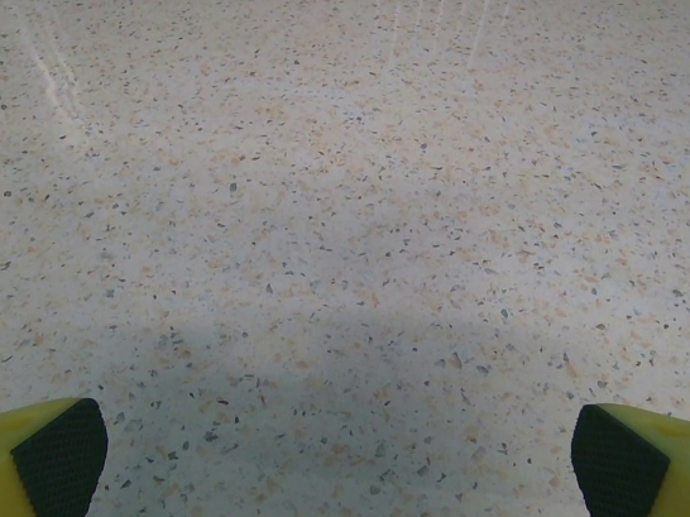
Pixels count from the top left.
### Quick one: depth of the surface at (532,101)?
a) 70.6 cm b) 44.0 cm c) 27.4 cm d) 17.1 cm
c

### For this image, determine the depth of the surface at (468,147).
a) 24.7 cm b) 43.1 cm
a

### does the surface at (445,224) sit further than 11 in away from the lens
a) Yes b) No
b

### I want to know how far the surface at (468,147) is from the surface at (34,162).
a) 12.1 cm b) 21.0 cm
b

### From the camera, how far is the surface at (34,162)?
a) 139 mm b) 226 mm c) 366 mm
b

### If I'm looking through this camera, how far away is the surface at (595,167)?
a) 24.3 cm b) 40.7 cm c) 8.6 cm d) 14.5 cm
a

